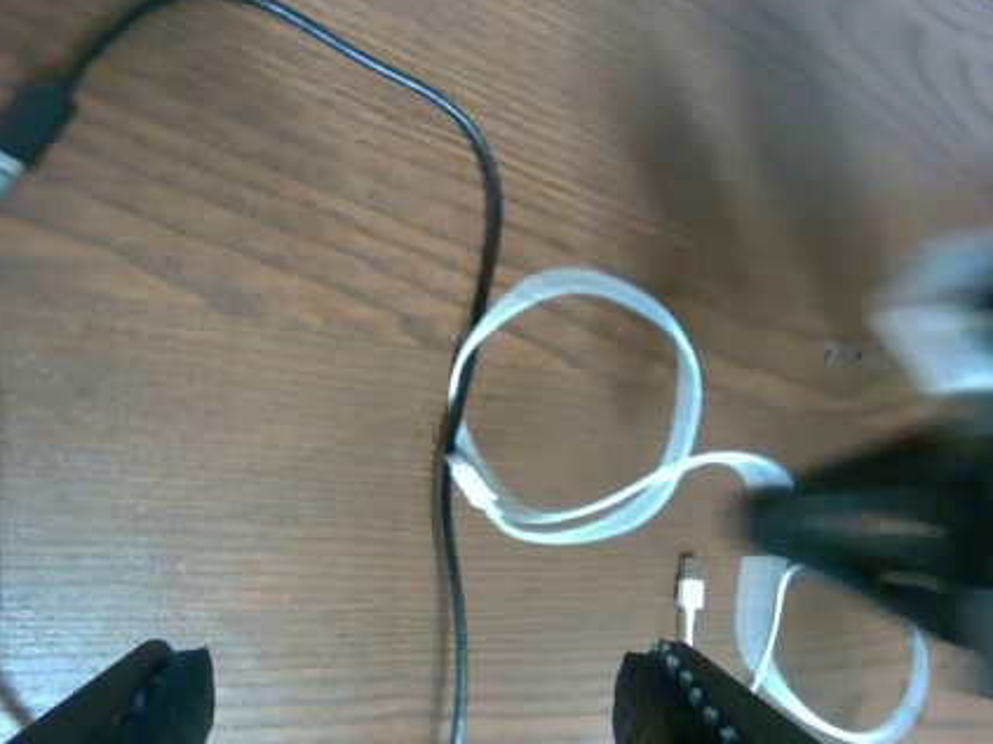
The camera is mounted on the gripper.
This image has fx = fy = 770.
**Question:** What's the along-axis gap between the gripper tips and the black USB plug? No need to be exact.
**Answer:** 188 millimetres

**Question:** Sideways, where's the black USB plug compared to the fingertips? No need to be exact.
**Answer:** 122 millimetres to the left

**Question:** up or down, gripper frame, gripper line to the black USB plug, how far
No need to be exact.
**Answer:** 51 millimetres up

